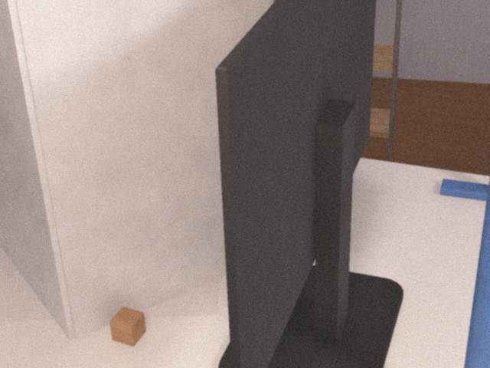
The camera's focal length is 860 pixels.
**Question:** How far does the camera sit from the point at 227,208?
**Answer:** approx. 59.9 cm

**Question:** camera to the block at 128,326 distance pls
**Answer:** approx. 95.0 cm

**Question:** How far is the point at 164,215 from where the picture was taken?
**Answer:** approx. 97.1 cm

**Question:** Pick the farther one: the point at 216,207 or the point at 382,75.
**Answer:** the point at 382,75

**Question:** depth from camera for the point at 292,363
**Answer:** approx. 91.7 cm

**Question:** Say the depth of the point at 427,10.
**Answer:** approx. 349.1 cm

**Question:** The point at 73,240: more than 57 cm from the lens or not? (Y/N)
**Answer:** Y

